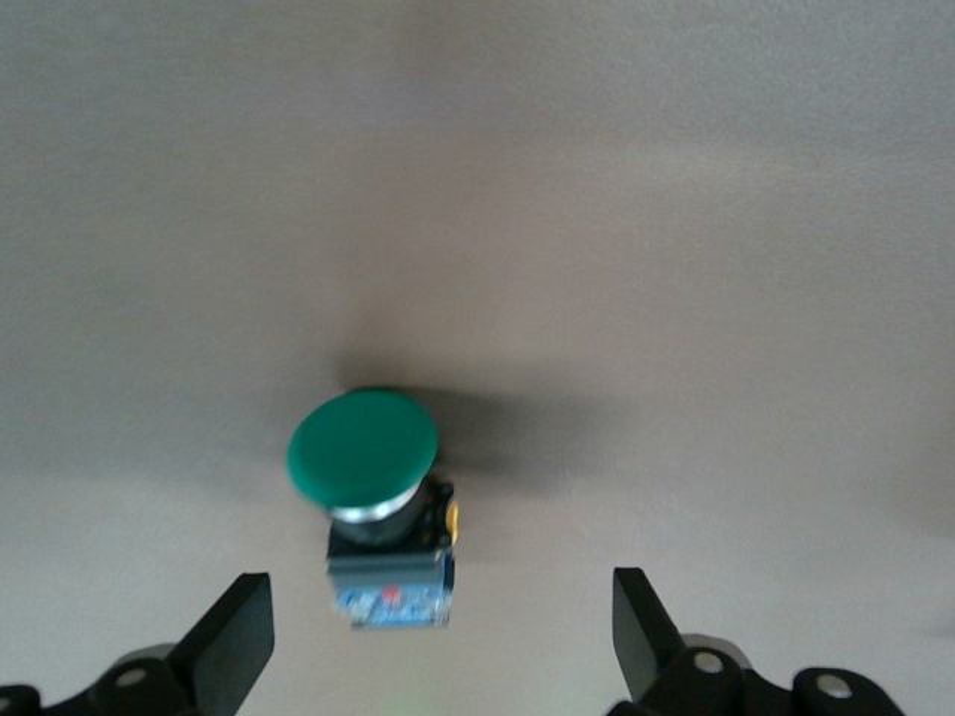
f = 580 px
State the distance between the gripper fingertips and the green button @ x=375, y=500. 0.038 metres
